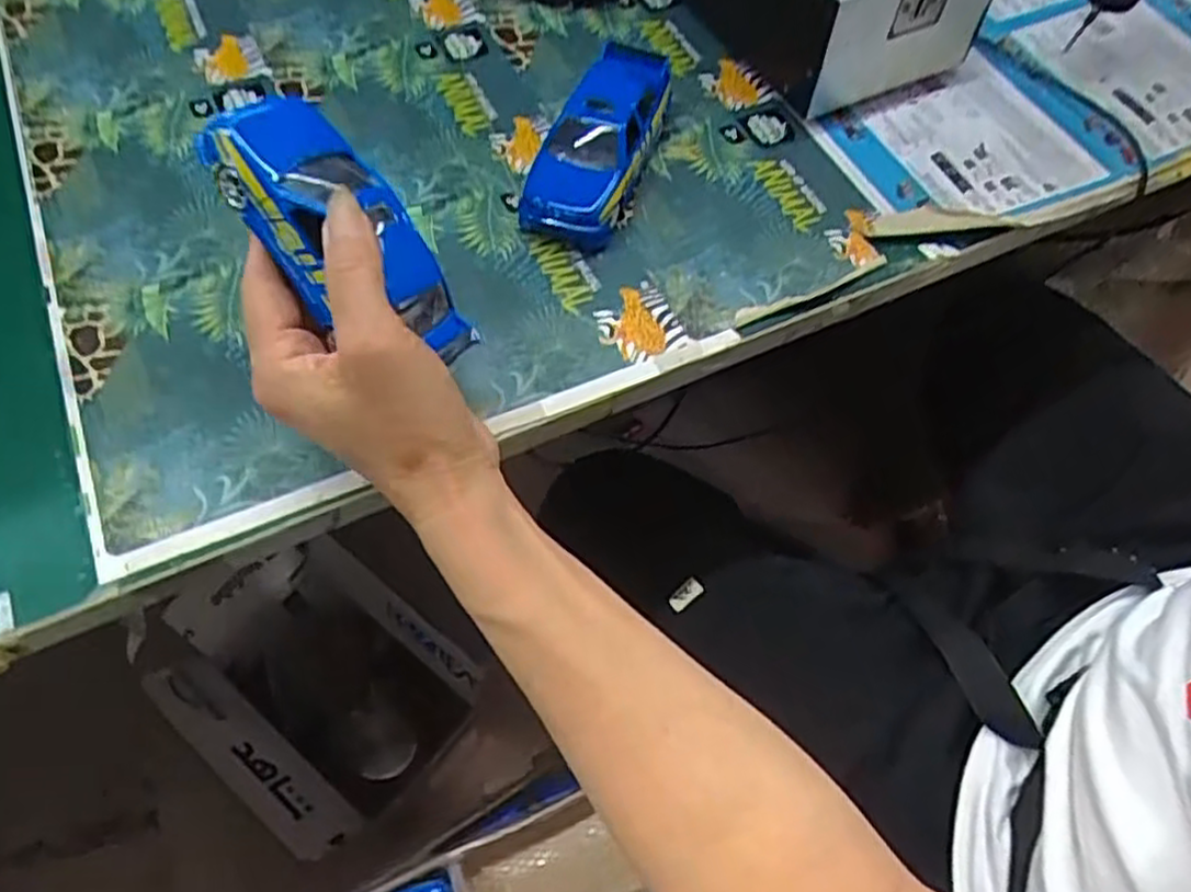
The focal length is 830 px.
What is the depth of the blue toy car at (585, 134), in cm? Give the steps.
Edge pixels: (643, 49), (554, 237)
Physical size ~ 11.3 cm
Size in the image = sqrt((643 - 554)**2 + (237 - 49)**2) = 208 px
Depth = focal length * physical size / size in the image = 830 * 11.3 / 208 = 45.1 cm
